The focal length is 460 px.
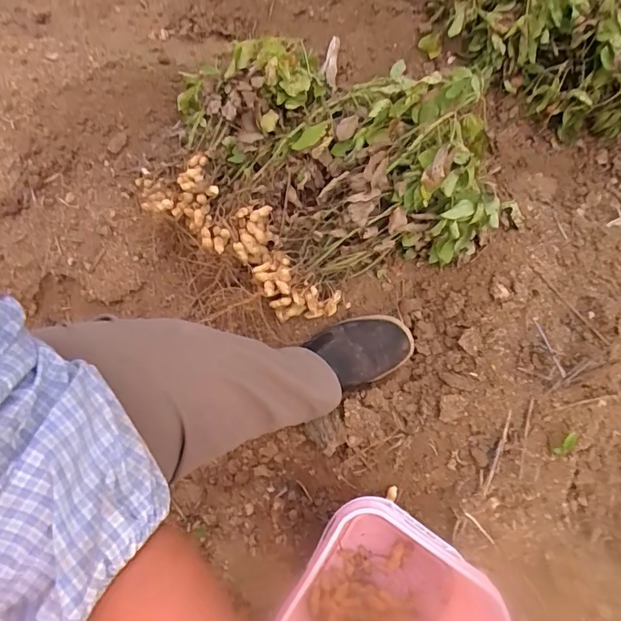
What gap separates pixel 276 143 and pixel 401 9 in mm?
530

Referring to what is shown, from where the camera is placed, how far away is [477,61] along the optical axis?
0.94 metres

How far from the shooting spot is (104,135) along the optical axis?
0.82 metres

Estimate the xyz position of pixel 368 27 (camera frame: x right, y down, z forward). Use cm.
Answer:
(12.6, -61.4, 98.9)

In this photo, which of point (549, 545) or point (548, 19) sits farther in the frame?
point (548, 19)

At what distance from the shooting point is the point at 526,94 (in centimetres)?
92.6

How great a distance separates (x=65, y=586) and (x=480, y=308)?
2.005ft

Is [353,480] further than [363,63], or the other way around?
[363,63]

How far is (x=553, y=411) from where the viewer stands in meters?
0.63

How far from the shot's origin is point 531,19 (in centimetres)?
82.8

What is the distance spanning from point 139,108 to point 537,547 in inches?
40.06

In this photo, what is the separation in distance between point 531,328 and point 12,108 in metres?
1.00

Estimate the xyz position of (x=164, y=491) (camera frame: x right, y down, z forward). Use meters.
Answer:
(-0.080, 0.098, 0.249)

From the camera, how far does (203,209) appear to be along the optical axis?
2.274 ft

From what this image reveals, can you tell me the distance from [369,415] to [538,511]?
10.27 inches

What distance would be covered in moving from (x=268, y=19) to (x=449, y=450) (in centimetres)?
98.9

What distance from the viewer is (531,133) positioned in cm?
93.9

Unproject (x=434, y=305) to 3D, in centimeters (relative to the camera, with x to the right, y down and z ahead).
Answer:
(19.4, -0.8, 71.2)

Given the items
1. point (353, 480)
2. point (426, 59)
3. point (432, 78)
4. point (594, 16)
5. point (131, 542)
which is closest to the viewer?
point (131, 542)

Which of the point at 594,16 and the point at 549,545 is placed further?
the point at 594,16

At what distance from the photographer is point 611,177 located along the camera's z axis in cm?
90.9

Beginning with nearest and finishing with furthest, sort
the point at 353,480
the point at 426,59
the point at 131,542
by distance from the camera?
the point at 131,542
the point at 353,480
the point at 426,59

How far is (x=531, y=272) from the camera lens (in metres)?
0.69
